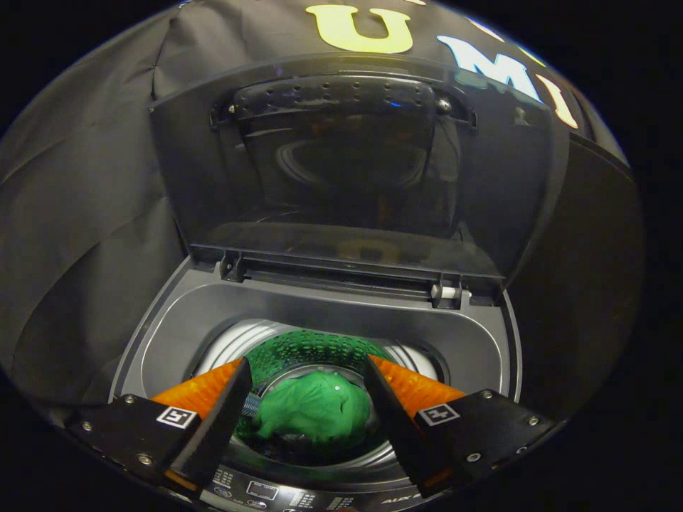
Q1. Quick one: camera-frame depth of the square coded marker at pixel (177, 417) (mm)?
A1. Around 49 millimeters

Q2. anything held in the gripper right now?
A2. No, the jaws are apart and don't appear to be holding anything.

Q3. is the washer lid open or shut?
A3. The lid is open, tilted up at the back.

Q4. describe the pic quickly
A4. A wide-angle view from a gripper with two orange and black jaws over a top-loading washing machine with green fabric inside, against a dark cloth backdrop with colourful letters.

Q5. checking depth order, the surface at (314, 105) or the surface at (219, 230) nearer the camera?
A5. The surface at (314, 105)

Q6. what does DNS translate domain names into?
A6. IP addresses

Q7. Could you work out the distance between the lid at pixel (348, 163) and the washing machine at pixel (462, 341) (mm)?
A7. Around 218 millimeters

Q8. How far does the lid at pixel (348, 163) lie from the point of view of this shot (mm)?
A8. Around 163 millimeters

